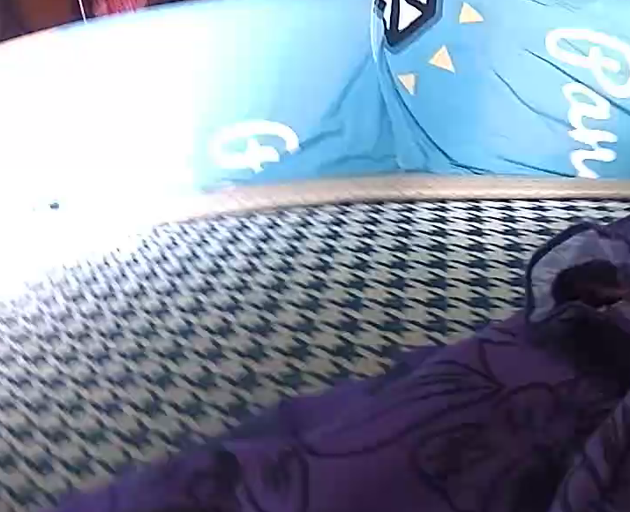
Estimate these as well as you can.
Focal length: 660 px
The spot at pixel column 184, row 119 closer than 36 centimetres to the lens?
no

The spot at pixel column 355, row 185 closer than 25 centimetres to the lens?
no

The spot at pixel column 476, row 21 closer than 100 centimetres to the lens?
yes

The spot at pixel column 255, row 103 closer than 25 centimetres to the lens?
no

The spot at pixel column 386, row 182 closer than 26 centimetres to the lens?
no

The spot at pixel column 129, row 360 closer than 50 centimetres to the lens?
yes

